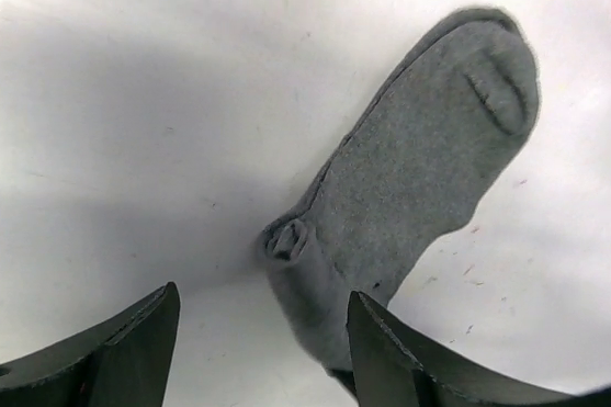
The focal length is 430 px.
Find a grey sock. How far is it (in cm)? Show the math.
Location: (405, 181)
Edge pixels: (289, 321), (519, 33)
Apparent span = √((519 - 289)² + (321 - 33)²) = 369 px
True span ≈ 17.3 cm
Distance from the camera = focal length × true span / apparent span = 430 × 17.3 / 369 = 20.2 cm
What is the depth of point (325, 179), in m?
0.187
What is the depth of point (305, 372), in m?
0.233
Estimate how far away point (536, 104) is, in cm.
22.3
